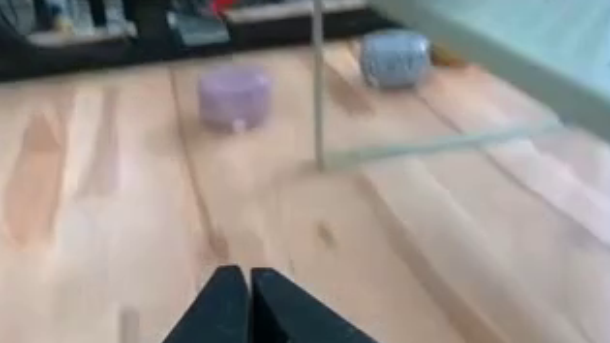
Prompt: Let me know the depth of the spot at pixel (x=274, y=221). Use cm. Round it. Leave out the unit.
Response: 40

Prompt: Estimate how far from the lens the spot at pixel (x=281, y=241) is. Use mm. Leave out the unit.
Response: 385

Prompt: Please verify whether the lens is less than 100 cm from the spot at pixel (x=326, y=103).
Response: yep

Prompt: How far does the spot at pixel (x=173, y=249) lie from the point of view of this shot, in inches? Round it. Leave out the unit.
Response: 15

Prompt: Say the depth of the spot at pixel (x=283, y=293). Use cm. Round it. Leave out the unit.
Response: 9

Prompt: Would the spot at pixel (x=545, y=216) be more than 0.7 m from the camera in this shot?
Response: nope

